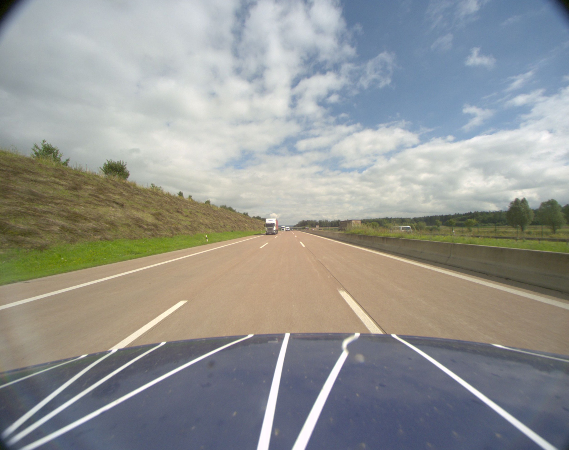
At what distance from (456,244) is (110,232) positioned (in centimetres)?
2382

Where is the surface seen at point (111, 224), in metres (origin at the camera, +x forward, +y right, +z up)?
(19.12, -15.74, 0.01)

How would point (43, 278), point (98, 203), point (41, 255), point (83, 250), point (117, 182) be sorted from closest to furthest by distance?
point (43, 278), point (41, 255), point (83, 250), point (98, 203), point (117, 182)

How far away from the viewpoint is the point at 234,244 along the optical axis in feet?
72.4

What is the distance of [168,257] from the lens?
13.2 metres

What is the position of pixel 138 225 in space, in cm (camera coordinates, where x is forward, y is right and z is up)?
(2229, -1547, -14)

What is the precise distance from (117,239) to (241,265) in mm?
14491

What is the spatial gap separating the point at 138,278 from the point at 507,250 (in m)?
12.1

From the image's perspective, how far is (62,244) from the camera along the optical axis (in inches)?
528

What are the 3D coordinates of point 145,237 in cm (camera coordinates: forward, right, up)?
(2105, -1391, -129)

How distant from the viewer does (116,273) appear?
864 centimetres

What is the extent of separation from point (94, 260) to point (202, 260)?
658 centimetres

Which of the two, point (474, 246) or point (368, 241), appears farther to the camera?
point (368, 241)

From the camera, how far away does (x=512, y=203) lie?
64945 mm

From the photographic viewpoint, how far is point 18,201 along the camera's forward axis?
14619 millimetres

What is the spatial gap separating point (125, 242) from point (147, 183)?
1048 inches

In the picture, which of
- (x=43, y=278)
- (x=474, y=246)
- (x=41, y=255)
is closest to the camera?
(x=474, y=246)

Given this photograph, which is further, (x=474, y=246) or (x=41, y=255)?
(x=41, y=255)

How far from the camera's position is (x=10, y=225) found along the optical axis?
1213 centimetres

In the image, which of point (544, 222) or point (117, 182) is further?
point (544, 222)

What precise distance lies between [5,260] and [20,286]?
18.2ft

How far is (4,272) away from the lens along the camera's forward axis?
9.31m

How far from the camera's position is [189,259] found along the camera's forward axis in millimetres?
12209
